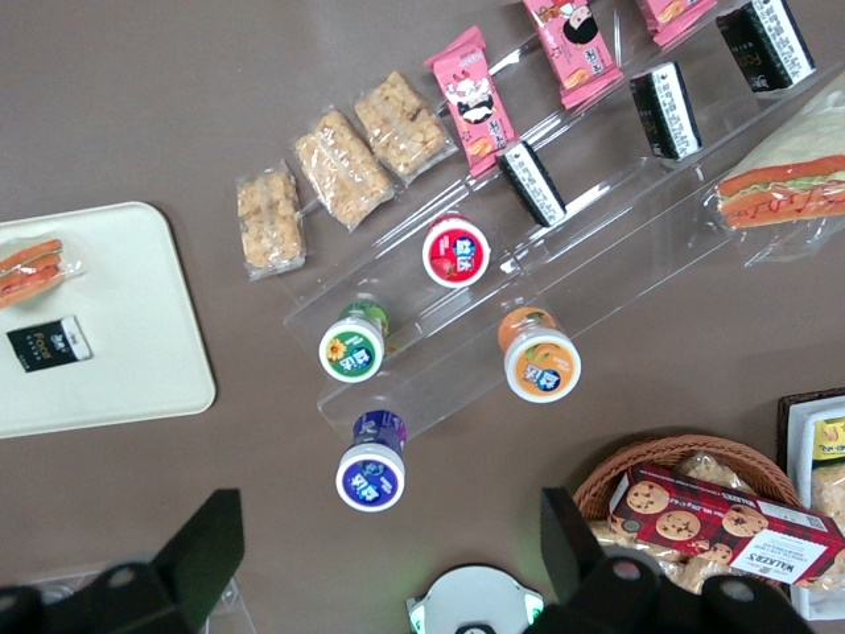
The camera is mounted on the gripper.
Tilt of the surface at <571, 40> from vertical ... 87 degrees
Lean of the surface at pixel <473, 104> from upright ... 88 degrees
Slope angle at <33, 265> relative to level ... 78 degrees
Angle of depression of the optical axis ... 73 degrees
